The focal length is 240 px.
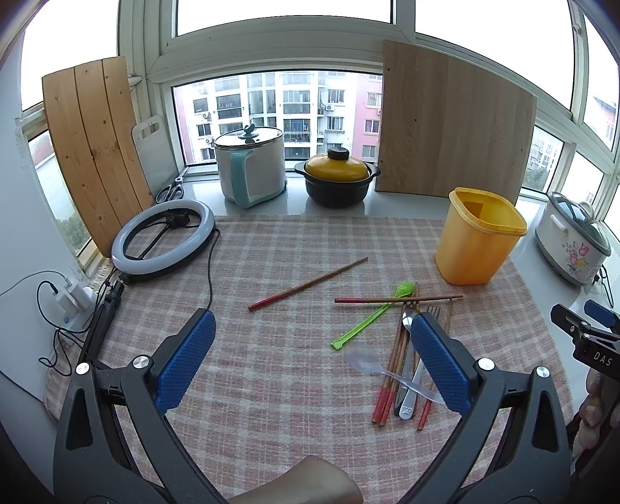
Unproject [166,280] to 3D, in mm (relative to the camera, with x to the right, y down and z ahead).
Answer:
(-260, 64, 370)

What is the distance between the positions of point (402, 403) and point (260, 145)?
51.6cm

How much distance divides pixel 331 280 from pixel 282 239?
0.134m

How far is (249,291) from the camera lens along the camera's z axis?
36.3 cm

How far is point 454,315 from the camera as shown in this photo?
0.321 metres

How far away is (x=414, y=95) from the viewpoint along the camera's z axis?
1.523ft

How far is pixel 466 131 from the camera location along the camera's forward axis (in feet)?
1.634

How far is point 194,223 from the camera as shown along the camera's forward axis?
49.1 cm

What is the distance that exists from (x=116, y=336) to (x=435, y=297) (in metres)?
0.528

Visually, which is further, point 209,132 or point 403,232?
point 209,132

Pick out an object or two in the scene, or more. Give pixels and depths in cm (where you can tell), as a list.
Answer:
- green spoon [372, 314]: 32.8 cm
- metal spoon [407, 322]
- pink checked cloth [271, 368]: 26.9 cm
- lone chopstick [308, 284]: 36.9 cm
- ring light [163, 240]
- clear plastic spoon [368, 363]

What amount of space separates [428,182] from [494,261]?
1.134 feet

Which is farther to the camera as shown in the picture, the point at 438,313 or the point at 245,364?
the point at 438,313

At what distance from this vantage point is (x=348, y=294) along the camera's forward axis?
0.362 meters

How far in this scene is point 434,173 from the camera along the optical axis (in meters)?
0.578

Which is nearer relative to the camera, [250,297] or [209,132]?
[250,297]

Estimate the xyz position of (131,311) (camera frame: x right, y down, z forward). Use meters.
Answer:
(-0.308, 0.115, 0.312)

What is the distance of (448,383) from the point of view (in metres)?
0.065
